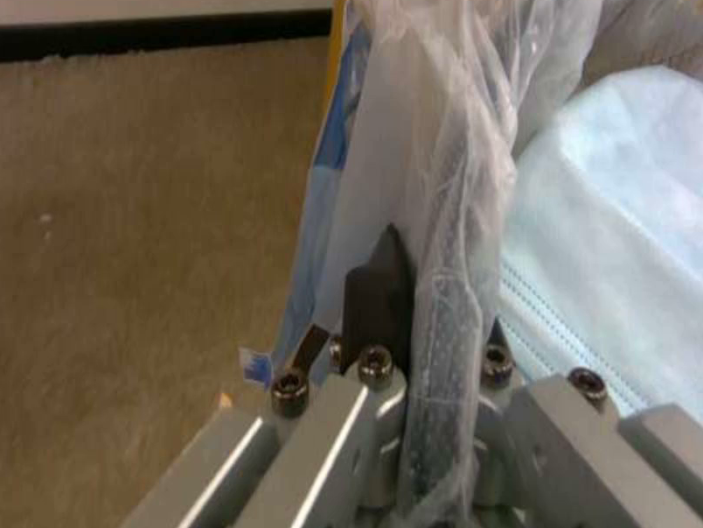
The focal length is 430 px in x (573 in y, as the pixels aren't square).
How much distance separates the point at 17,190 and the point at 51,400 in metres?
0.295

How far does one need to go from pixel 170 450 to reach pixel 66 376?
15.4 cm

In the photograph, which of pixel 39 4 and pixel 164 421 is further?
pixel 39 4

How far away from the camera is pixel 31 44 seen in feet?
2.665

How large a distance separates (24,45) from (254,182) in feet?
1.568

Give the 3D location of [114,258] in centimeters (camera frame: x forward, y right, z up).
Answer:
(63.8, -34.3, 0.6)

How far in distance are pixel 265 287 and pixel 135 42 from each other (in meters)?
0.530

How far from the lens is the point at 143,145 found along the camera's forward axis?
763 millimetres

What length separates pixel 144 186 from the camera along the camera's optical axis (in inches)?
28.24

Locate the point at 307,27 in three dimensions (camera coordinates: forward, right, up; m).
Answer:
(1.017, -0.101, 0.419)

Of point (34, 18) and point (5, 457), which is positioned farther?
point (34, 18)

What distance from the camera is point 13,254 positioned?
61.6cm

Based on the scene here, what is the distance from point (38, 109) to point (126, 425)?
1.653 ft

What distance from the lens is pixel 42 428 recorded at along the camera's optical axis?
50.9cm

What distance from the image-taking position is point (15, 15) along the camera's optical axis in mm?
789

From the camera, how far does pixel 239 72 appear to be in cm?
91.5

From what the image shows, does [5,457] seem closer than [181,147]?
Yes

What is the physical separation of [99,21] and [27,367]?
21.54 inches

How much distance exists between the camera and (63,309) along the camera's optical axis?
587mm

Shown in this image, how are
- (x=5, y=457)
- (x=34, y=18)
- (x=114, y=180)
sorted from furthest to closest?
(x=34, y=18) > (x=114, y=180) > (x=5, y=457)

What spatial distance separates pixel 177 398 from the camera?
0.549m

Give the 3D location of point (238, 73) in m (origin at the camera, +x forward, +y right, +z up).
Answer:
(0.912, -0.235, 0.300)

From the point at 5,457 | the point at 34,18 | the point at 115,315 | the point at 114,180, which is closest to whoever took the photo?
the point at 5,457
